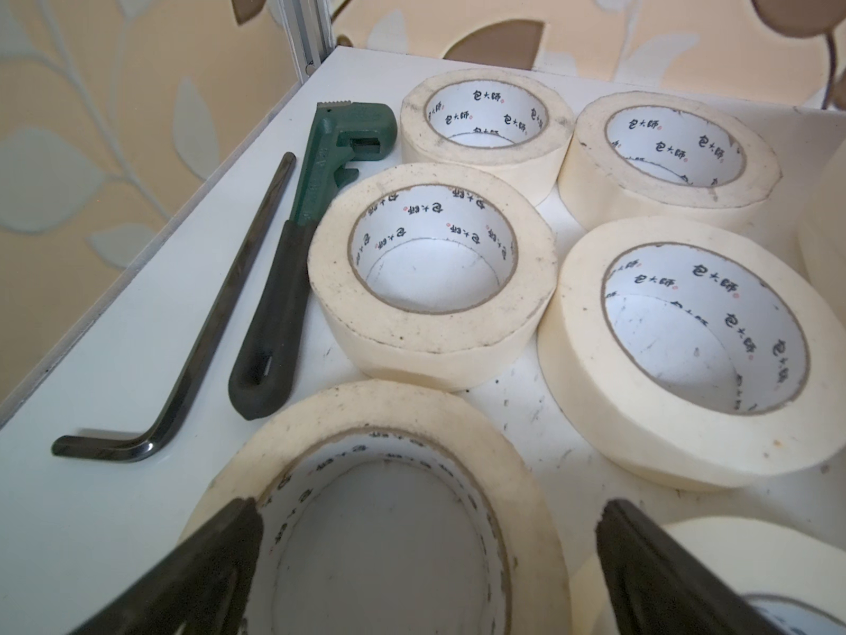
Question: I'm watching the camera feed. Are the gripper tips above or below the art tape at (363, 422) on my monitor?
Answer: The gripper tips appear below the art tape at (363, 422) in the shot.

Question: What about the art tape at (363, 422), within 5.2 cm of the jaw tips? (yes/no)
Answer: Yes

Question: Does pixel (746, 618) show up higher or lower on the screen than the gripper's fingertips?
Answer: Pixel (746, 618) is lower in the shot.

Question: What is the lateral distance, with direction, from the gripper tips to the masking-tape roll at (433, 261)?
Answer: Probably 0.2 cm right.

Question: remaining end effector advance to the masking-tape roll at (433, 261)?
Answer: About 14.1 cm along the axis.

